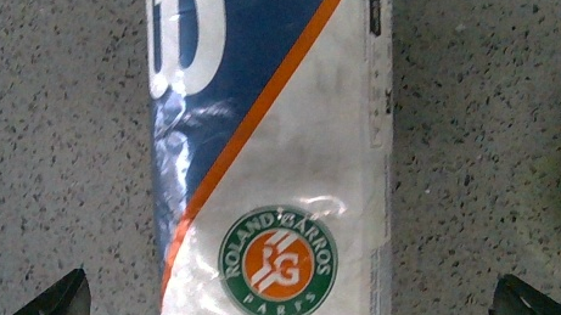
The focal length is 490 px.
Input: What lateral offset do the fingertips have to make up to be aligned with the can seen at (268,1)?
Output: Left by 2 millimetres
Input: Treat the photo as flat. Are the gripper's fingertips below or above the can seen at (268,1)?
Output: Below
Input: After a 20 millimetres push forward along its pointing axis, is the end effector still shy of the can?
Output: Yes
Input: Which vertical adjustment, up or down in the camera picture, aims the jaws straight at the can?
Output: Up
